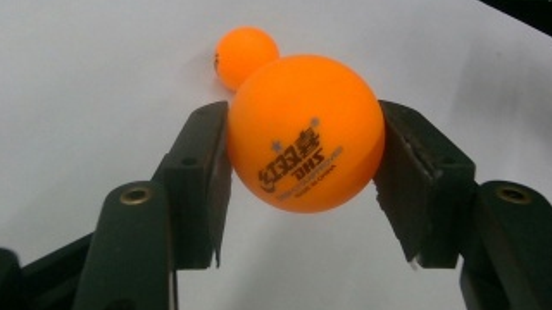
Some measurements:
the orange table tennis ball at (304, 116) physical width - 3.3 cm
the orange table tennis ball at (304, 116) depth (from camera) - 6.9 cm
